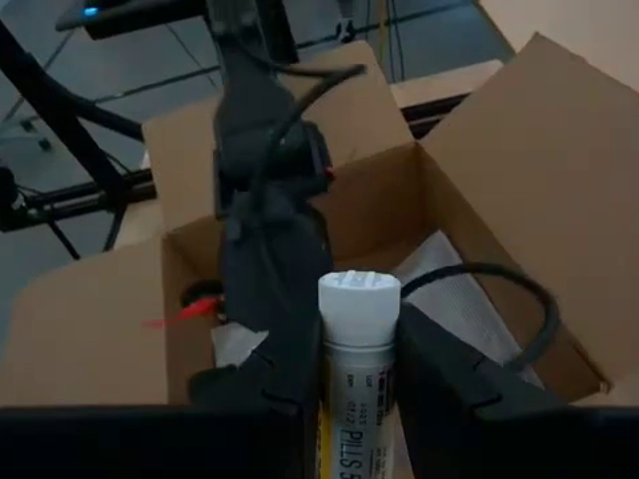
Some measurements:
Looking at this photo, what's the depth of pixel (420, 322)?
About 9.0 centimeters.
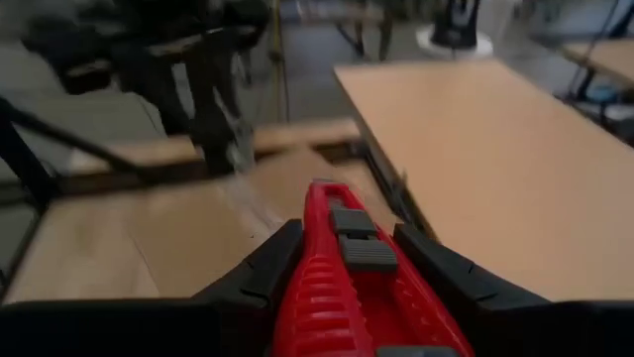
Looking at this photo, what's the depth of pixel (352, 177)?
About 79.3 centimeters.
